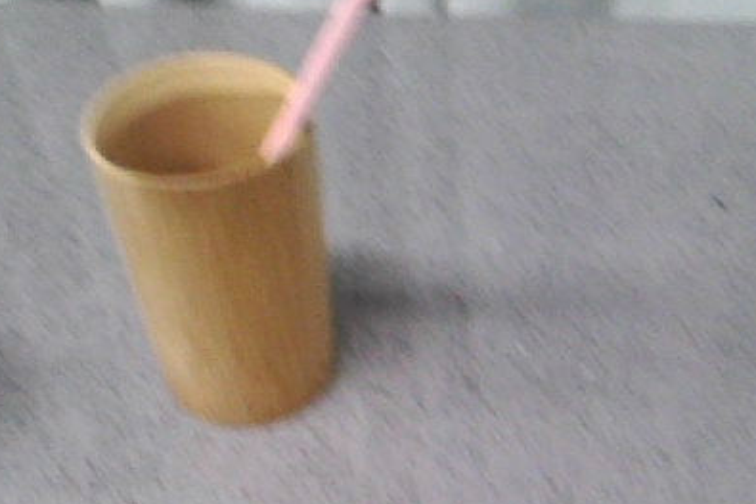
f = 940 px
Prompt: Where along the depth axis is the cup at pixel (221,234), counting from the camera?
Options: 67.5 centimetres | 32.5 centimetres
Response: 32.5 centimetres

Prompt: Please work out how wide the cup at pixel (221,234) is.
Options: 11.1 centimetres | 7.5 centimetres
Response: 7.5 centimetres

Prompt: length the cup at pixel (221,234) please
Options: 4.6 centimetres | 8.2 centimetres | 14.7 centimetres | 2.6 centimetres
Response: 14.7 centimetres

